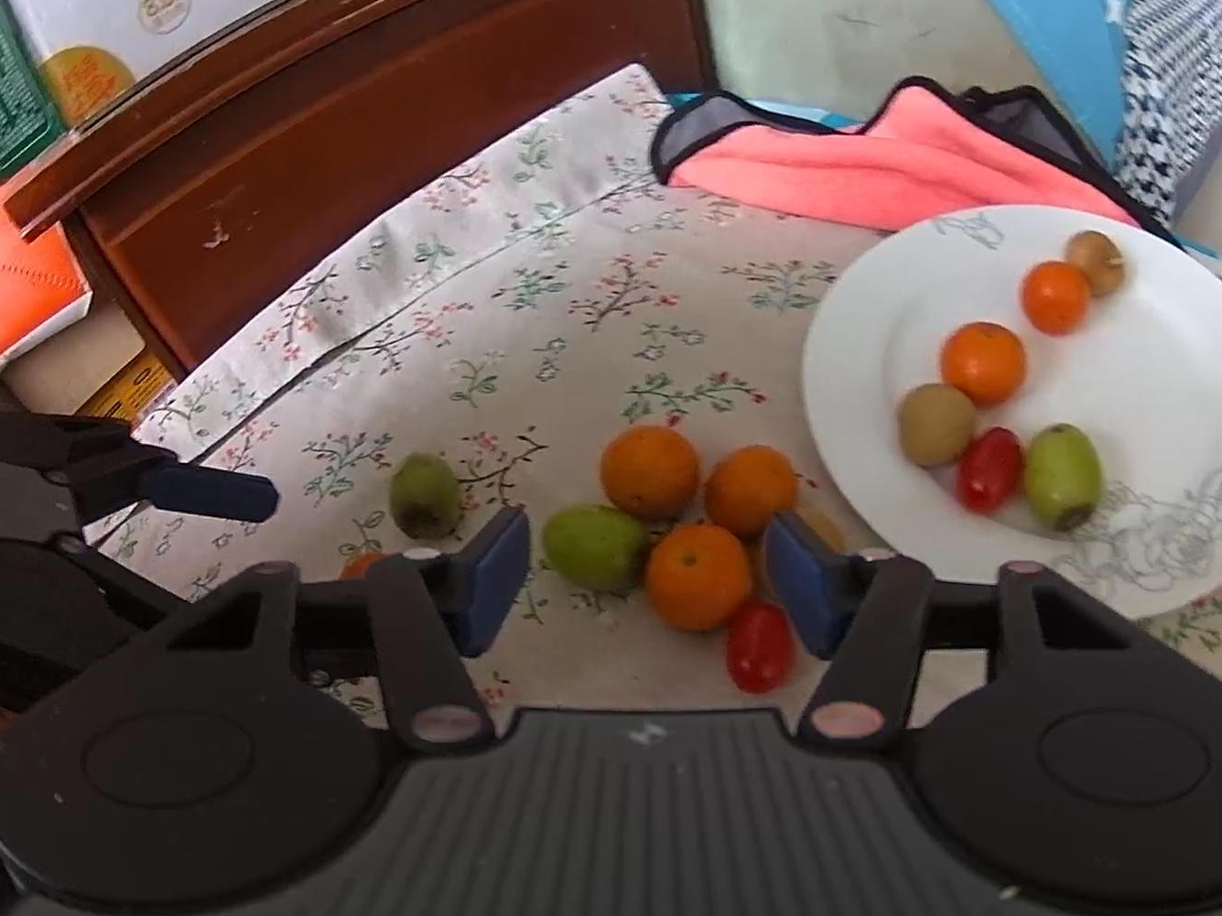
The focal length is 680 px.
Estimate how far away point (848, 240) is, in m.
0.329
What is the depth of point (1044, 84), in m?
0.308
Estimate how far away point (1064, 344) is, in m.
0.237
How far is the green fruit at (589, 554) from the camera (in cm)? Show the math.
Actual span: about 2.7 cm
Edges: (579, 586), (606, 505)
Span in the image = sqrt((606 - 579)^2 + (586 - 505)^2) = 85 px
Distance = focal length * actual span / span in the image = 680 * 2.7 / 85 = 21.6 cm
